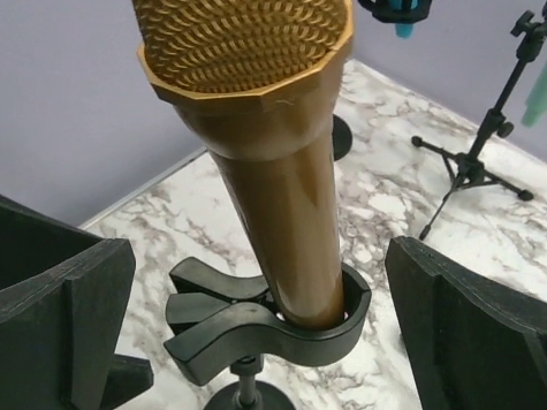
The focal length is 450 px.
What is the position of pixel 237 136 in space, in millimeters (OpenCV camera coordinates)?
(-8, -15, 99)

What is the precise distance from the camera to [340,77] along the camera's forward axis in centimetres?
10.0

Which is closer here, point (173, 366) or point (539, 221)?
point (173, 366)

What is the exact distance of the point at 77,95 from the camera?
539 mm

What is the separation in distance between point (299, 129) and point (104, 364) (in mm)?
84

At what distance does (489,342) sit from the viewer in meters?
0.08

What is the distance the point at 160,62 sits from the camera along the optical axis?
0.297 feet

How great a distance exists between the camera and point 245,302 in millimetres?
215

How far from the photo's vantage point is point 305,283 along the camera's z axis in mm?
173

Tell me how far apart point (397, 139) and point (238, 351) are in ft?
1.97

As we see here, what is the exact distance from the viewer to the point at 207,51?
0.09m

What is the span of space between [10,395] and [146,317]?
0.49m

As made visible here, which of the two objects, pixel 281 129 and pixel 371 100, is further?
pixel 371 100

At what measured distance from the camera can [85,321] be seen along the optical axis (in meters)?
0.11

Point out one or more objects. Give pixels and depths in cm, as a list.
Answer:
- gold microphone (252, 107): 9.1 cm

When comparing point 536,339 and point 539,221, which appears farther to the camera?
point 539,221

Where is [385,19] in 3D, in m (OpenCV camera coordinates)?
(0.126, -0.210, 0.502)

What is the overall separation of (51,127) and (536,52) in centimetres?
55.9
